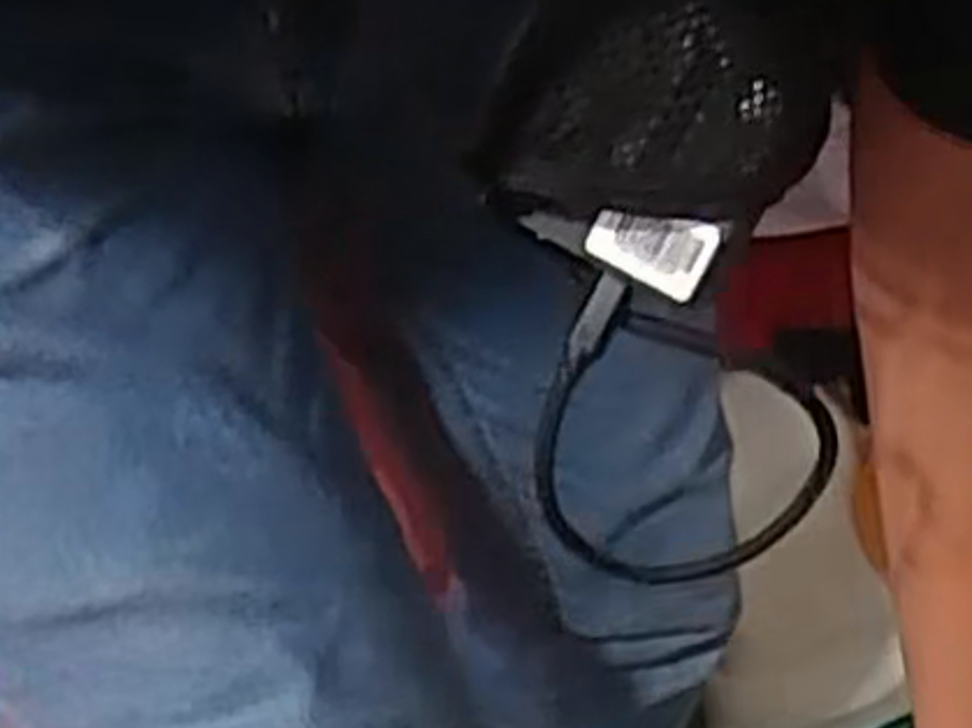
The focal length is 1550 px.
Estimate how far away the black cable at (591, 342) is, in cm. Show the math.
Opposite edges: (551, 380), (805, 518)
Real size ≈ 7.9 cm
Size in pixels = √((805 - 551)² + (518 - 380)²) = 289 px
Distance = focal length × real size / size in pixels = 1550 × 7.9 / 289 = 42.4 cm
